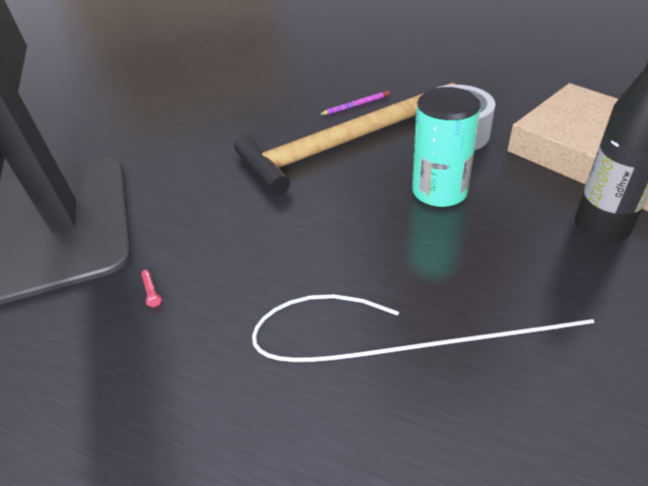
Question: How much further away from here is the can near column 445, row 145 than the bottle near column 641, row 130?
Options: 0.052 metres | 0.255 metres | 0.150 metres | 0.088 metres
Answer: 0.088 metres

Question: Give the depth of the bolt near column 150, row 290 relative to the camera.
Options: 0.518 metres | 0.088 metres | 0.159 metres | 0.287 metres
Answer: 0.518 metres

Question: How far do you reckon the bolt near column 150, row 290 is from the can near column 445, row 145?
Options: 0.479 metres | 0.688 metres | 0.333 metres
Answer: 0.333 metres

